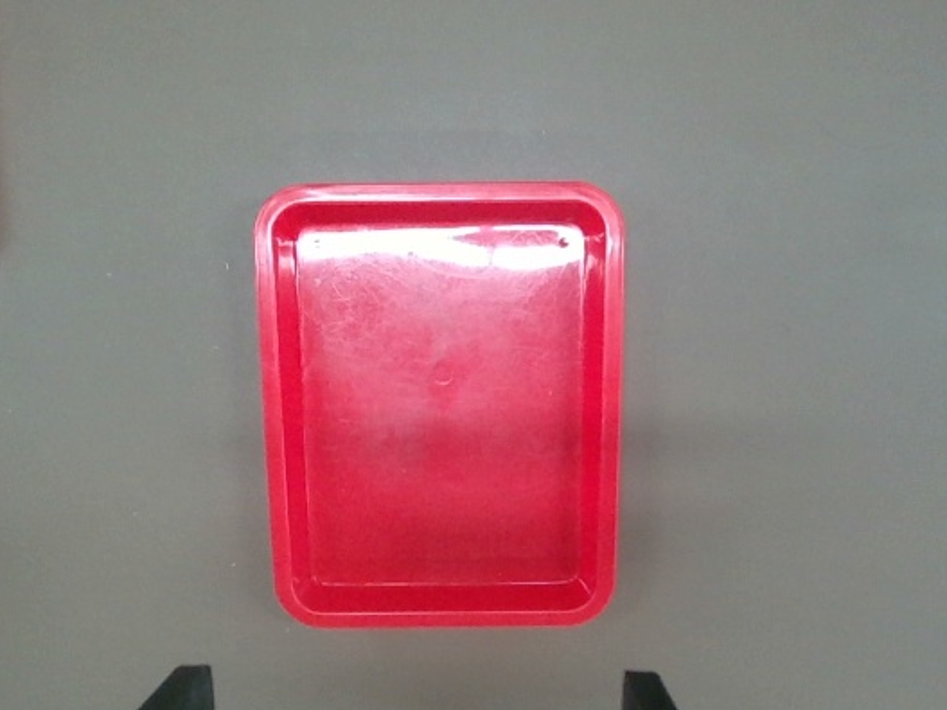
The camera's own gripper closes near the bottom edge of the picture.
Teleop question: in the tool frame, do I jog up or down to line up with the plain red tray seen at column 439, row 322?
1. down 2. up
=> 2
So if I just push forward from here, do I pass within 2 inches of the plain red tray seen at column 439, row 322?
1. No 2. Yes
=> 1
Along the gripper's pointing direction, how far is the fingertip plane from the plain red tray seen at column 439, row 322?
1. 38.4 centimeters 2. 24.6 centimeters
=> 1
